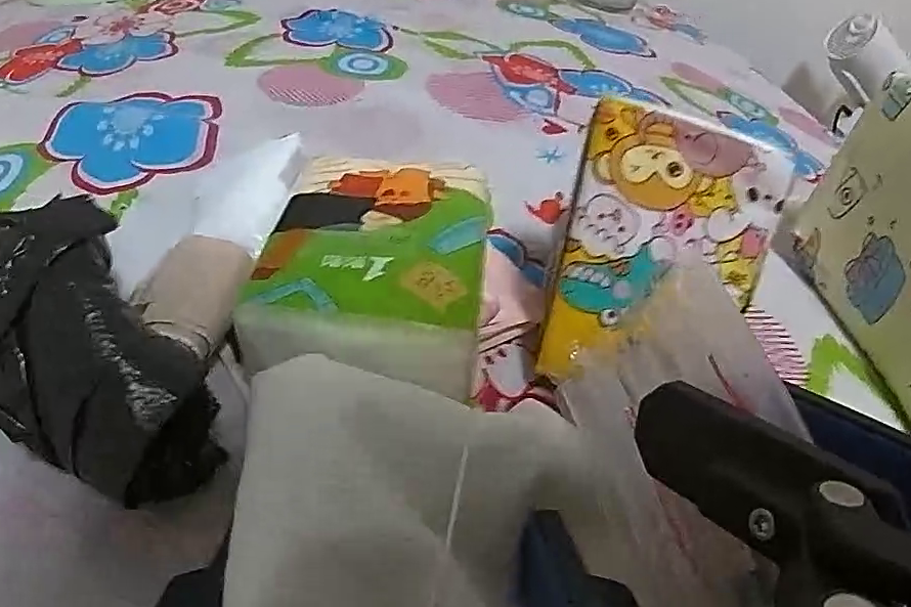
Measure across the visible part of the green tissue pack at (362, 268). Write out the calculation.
Actual span ~ 5.1 cm
Opposite edges: (261, 254), (483, 286)
Span in pixels = sqrt((483 - 261)**2 + (286 - 254)**2) = 224 px
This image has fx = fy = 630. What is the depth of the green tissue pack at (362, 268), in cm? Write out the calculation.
Distance = focal length * actual span / span in pixels = 630 * 5.1 / 224 = 14.3 cm
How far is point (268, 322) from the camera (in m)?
0.131
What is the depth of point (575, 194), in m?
0.145
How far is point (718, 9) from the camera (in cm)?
63.6
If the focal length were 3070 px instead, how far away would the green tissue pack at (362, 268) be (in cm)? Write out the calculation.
Distance = focal length * actual span / span in pixels = 3070 * 5.1 / 224 = 69.9 cm
